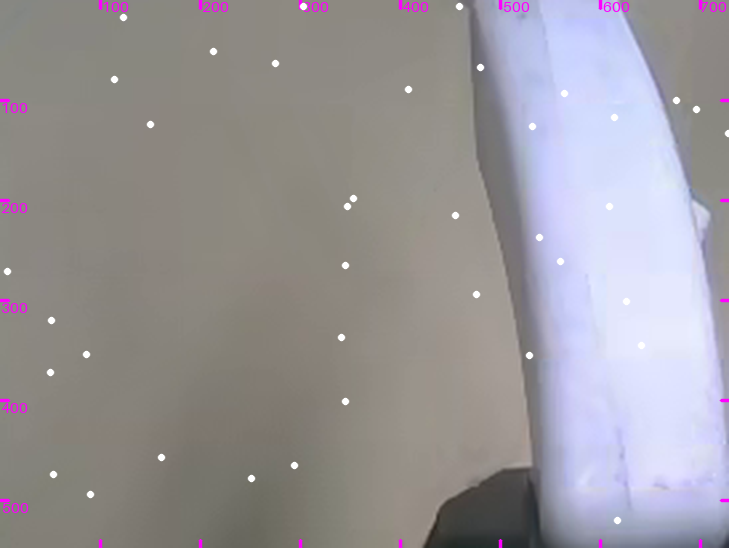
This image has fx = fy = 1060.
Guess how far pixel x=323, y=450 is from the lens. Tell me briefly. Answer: I'd say 17.9 centimeters.
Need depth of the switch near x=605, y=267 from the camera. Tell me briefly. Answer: The depth is 8.2 centimeters.
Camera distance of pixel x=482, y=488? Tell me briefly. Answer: It's 8.5 centimeters away.
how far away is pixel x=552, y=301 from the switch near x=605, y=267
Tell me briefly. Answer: About 0.5 centimeters, straight-line.
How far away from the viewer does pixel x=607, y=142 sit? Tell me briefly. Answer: Roughly 8.7 centimeters from the viewpoint.
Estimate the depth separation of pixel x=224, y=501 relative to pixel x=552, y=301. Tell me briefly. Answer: Pixel x=224, y=501 is farther by 8.7 centimeters.
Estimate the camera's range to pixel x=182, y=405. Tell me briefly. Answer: The camera is 18.1 centimeters from pixel x=182, y=405.
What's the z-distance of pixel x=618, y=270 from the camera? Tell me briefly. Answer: That's 8.2 centimeters.
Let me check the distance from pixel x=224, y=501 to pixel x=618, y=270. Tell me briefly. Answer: Best guess: 10.4 centimeters.
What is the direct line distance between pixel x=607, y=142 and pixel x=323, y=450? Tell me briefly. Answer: ~10.4 centimeters
